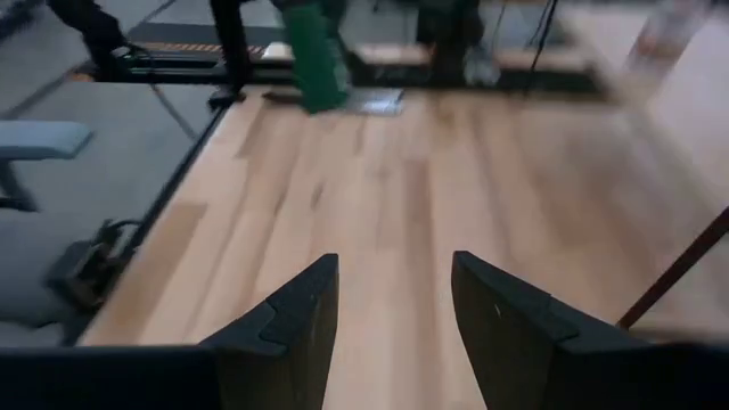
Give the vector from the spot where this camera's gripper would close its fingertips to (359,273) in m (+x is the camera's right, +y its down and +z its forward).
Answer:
(-0.013, 0.050, 0.265)

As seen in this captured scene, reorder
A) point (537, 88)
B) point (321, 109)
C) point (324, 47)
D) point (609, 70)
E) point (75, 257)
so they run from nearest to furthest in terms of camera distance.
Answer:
point (324, 47) < point (321, 109) < point (75, 257) < point (609, 70) < point (537, 88)

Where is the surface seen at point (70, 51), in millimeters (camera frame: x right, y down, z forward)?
(-2178, -1150, 2741)

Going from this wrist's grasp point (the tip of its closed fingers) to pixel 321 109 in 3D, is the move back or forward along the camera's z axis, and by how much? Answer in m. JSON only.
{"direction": "forward", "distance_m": 0.186}

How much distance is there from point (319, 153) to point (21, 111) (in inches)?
101.45

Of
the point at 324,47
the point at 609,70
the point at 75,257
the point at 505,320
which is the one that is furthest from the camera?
the point at 609,70

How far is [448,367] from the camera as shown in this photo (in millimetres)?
307

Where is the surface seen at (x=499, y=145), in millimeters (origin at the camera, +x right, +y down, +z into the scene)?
(196, -87, 529)

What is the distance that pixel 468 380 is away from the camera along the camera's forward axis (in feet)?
0.981

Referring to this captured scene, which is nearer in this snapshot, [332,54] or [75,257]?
[332,54]

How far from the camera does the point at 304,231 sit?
41.5 cm

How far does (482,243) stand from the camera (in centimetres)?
40.1

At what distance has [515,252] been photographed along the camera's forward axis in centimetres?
39.2

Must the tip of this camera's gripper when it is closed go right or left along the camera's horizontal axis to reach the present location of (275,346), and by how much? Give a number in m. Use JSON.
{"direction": "left", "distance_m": 0.024}

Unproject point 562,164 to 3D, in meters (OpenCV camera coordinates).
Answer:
(0.269, -0.055, 0.496)

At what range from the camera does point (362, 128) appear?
0.560 meters

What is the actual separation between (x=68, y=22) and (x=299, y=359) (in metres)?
0.784

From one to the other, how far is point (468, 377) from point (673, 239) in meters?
0.293

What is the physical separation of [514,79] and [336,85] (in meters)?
0.480

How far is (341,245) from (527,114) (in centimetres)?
38.8

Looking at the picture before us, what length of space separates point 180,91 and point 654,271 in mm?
733

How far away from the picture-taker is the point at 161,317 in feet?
1.118

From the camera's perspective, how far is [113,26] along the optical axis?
63.5cm

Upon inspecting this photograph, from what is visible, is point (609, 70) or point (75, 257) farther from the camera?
point (609, 70)

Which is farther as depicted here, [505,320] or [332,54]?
[332,54]

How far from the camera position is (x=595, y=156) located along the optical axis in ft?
1.665

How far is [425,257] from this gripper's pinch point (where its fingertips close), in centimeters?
28.6
